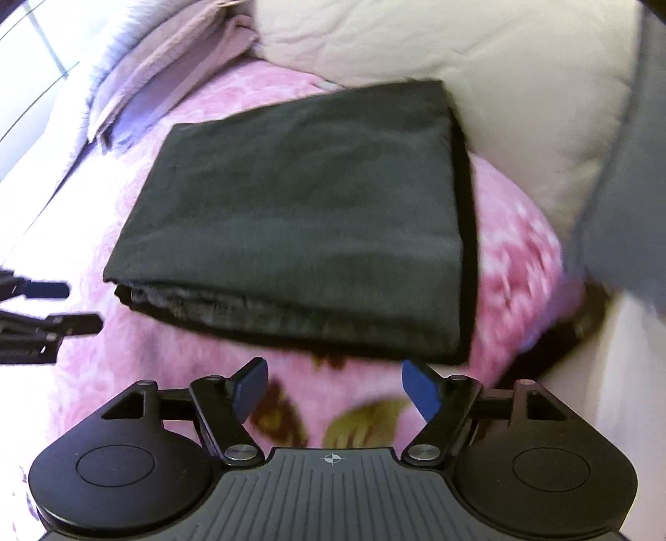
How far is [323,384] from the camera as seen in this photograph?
9.70 inches

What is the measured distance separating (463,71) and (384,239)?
9.48 inches

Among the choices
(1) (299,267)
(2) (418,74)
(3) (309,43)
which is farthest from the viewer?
(3) (309,43)

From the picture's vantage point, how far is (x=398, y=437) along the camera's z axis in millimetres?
221

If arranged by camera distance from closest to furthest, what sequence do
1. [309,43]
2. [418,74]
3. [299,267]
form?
[299,267], [418,74], [309,43]

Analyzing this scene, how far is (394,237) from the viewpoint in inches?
8.96

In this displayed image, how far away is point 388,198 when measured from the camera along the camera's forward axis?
24.1cm

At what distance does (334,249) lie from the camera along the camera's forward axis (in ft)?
0.742

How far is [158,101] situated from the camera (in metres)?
0.545

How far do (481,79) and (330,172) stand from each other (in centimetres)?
21.0

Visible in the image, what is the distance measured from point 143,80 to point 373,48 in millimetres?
535

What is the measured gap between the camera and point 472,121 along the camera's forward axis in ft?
0.971

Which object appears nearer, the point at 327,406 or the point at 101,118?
the point at 327,406

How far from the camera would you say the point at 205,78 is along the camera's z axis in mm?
587

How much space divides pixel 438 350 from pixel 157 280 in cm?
24.0

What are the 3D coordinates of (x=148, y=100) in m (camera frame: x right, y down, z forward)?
(-0.413, -0.436, 0.529)

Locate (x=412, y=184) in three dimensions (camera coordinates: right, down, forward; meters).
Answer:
(0.071, -0.089, 0.248)

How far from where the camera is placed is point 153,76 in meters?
0.512

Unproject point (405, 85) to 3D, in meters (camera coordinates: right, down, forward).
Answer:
(0.087, -0.232, 0.292)

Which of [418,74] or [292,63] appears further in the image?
[292,63]

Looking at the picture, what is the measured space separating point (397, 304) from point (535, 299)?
16.7 centimetres

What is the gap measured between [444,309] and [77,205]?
687 millimetres

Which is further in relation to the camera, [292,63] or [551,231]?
[292,63]
